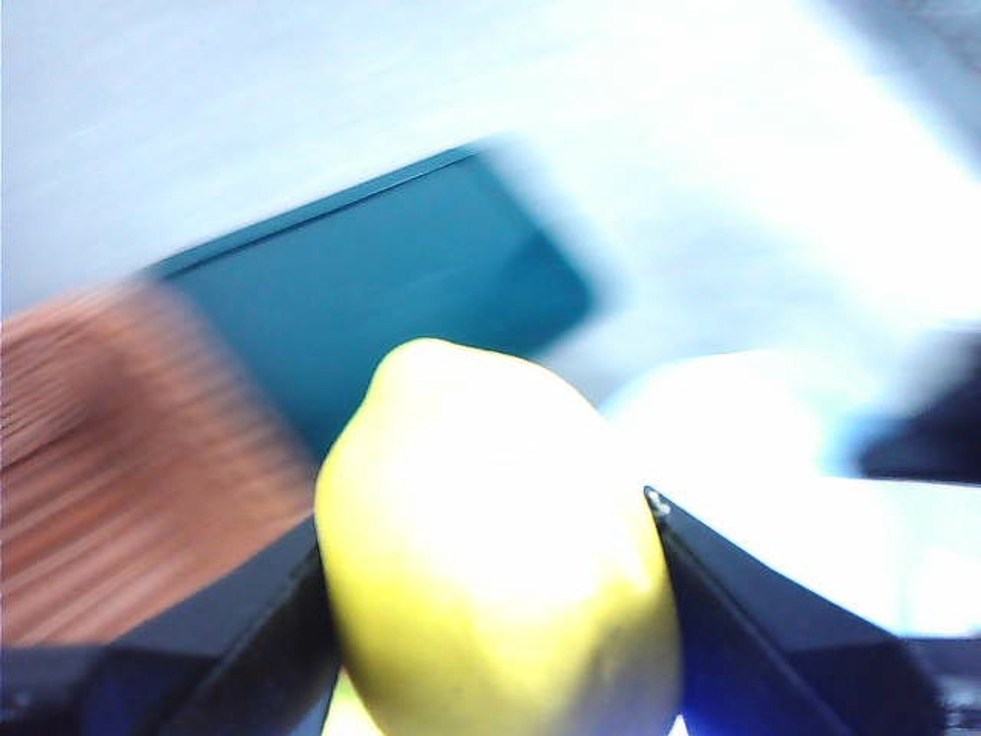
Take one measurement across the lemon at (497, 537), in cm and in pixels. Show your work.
Real span ≈ 4.7 cm
Edge pixels: (319, 537), (656, 537)
Apparent span = 656 − 319 = 337 px
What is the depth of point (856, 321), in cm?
59.2
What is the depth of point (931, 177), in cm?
74.4
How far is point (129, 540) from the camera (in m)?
0.320
